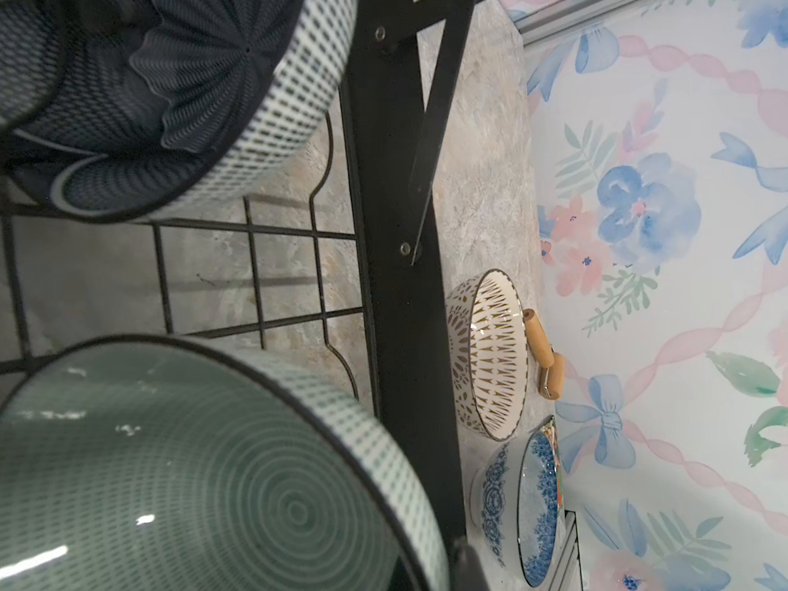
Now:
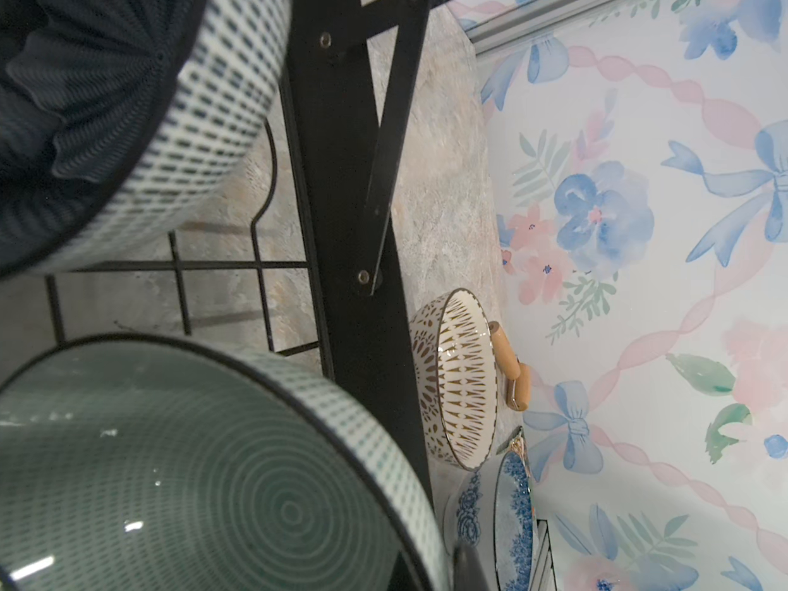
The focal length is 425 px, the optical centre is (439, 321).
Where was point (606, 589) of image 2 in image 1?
[632, 585]
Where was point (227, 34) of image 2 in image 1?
[312, 30]
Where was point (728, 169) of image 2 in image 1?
[784, 163]
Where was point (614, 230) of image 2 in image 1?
[658, 223]
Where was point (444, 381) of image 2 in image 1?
[476, 358]
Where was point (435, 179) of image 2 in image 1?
[476, 167]
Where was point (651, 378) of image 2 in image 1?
[690, 375]
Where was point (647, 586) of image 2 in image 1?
[675, 586]
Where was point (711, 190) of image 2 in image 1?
[764, 184]
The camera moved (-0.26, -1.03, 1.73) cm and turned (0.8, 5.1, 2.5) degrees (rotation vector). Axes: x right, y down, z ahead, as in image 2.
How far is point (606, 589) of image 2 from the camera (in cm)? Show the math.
In image 1: (632, 585)
Lens distortion: small, but non-square pixels can throw off triangulation
Estimated depth ≈ 68.9 cm
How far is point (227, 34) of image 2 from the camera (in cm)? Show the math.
In image 1: (312, 30)
Lens distortion: small, but non-square pixels can throw off triangulation
Estimated depth ≈ 6.0 cm
